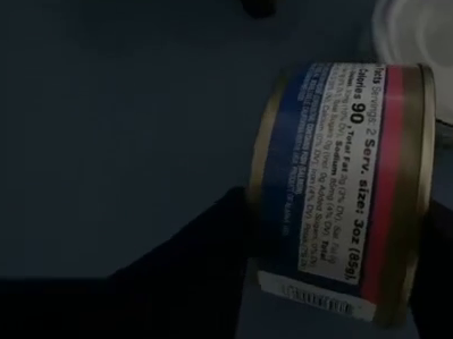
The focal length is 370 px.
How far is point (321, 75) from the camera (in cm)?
10.0
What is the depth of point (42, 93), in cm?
17.8
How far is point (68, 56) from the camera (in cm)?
18.4
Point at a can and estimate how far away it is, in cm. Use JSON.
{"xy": [342, 192], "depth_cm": 8.4}
